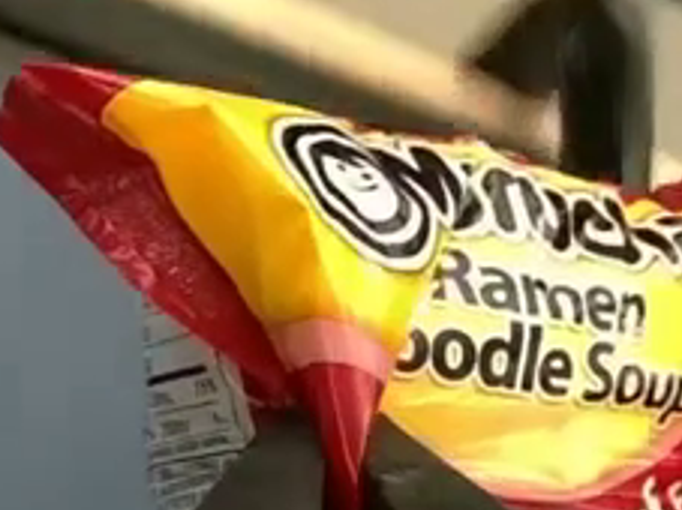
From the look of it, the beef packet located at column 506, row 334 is 11.3 cm from the camera.
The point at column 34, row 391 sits 19.0 cm from the camera.
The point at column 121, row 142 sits 10.7 cm from the camera.
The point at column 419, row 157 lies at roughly 11.7 cm from the camera.
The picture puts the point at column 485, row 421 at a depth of 11.1 cm.
